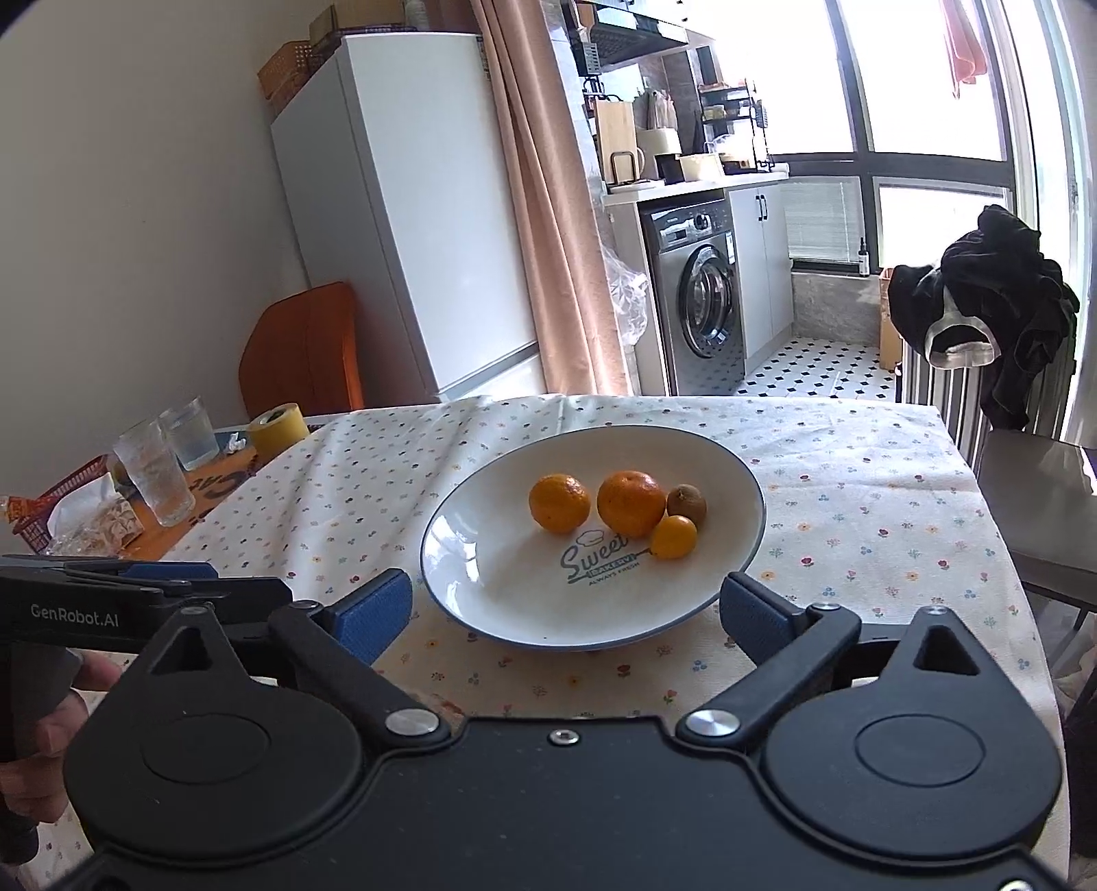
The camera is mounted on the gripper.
breadth of the small kumquat at (674,535) - 2.8 cm.
the white plate at (479,589) or the yellow tape roll at (277,422) in front - The white plate.
camera range to the brown kiwi at (688,502) - 31.2 cm.
